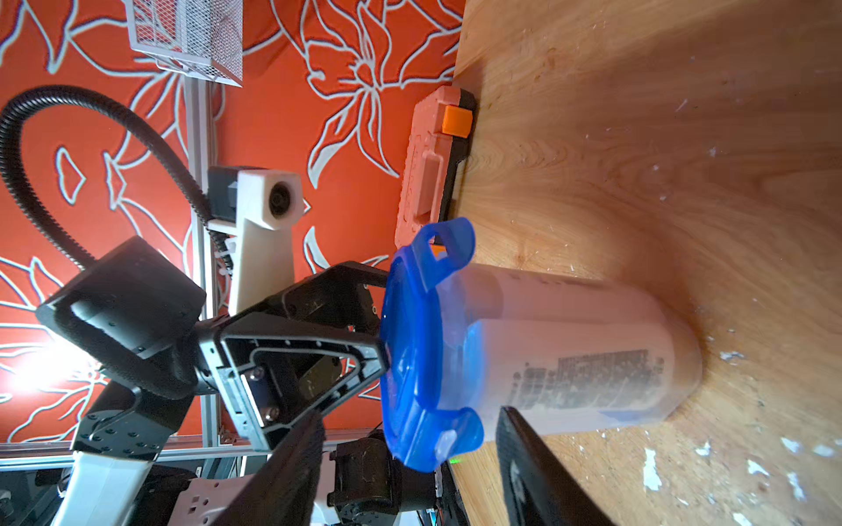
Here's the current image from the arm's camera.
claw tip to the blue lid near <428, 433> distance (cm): 1.7
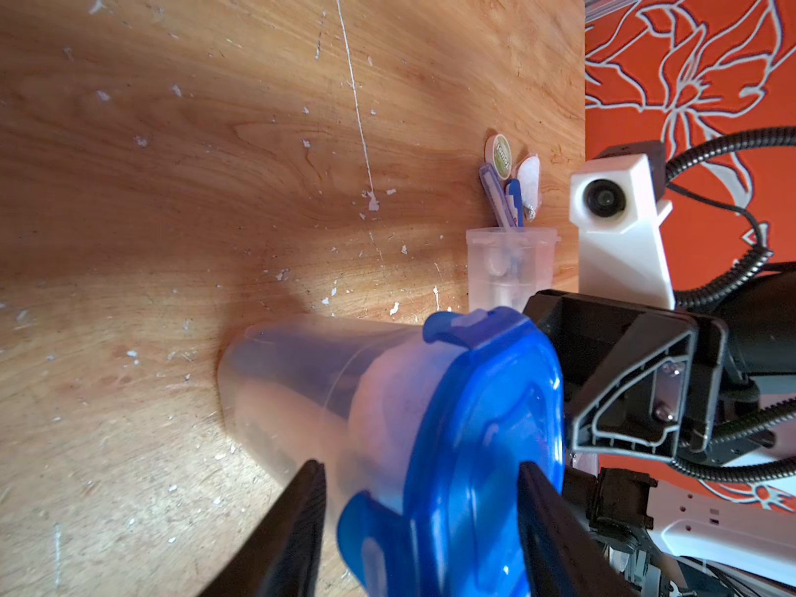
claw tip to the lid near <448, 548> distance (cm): 2.1
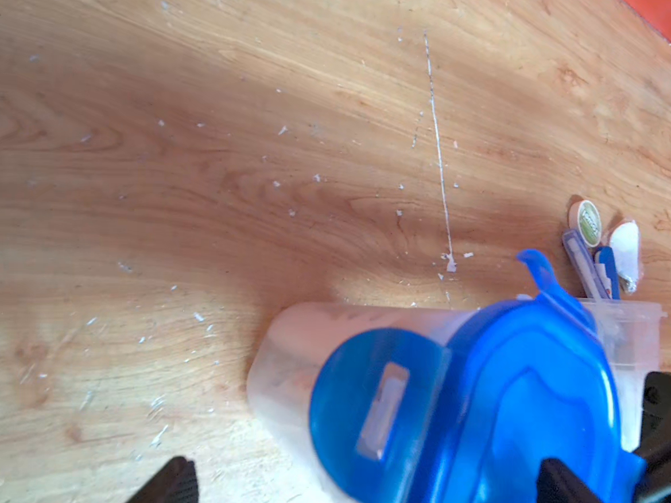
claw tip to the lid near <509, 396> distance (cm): 4.0
